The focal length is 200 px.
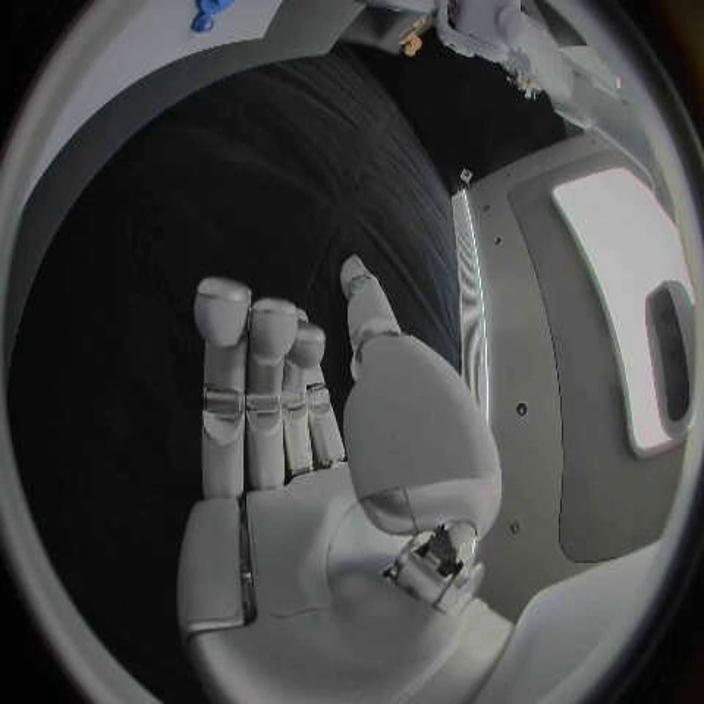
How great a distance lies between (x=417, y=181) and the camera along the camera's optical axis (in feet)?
5.077

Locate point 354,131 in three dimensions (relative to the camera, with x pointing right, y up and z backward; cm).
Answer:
(5.1, 115.9, -98.4)

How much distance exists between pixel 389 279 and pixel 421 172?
152.0 cm

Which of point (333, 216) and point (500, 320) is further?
point (500, 320)

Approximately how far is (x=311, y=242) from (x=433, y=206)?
171.5 centimetres

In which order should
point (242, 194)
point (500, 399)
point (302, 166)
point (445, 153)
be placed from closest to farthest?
point (242, 194), point (302, 166), point (500, 399), point (445, 153)

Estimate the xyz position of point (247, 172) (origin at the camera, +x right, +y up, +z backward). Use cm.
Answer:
(-34.3, 49.6, -52.1)

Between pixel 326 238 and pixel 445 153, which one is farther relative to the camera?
pixel 445 153

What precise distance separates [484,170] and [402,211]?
2.005 m

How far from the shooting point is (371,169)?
1.047 metres

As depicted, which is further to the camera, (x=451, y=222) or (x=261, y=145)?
(x=451, y=222)

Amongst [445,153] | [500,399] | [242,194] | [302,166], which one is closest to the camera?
[242,194]

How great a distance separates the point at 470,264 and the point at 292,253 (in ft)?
6.865

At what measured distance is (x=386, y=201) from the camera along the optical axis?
110.1 cm

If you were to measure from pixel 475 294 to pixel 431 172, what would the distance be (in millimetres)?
1375

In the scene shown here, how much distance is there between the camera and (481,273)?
69.29 inches

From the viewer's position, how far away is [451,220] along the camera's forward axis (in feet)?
7.029

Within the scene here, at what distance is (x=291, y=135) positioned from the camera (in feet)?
2.166

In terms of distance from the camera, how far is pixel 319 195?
74.0 cm

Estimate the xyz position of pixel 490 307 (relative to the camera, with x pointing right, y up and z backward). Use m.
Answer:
(1.405, 0.342, -1.596)

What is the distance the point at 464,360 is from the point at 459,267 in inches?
39.18

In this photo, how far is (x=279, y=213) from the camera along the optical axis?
60.8cm

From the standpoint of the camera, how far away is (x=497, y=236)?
1639 mm
